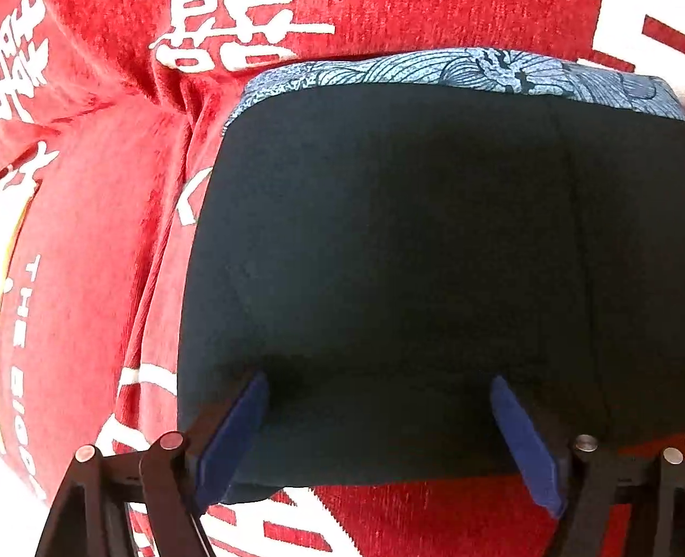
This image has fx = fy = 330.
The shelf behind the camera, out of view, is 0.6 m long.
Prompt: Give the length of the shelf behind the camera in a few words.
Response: 0.6 m

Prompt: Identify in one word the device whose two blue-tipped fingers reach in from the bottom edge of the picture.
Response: Gripper

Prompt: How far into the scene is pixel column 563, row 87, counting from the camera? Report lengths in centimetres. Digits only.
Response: 11

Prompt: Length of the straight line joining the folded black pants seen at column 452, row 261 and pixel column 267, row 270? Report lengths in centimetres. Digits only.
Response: 7

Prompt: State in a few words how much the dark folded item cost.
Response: Can't tell from the photo.

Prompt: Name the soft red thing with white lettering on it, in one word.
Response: Fabric

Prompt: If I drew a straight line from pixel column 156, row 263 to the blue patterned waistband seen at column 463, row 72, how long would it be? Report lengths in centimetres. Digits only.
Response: 25

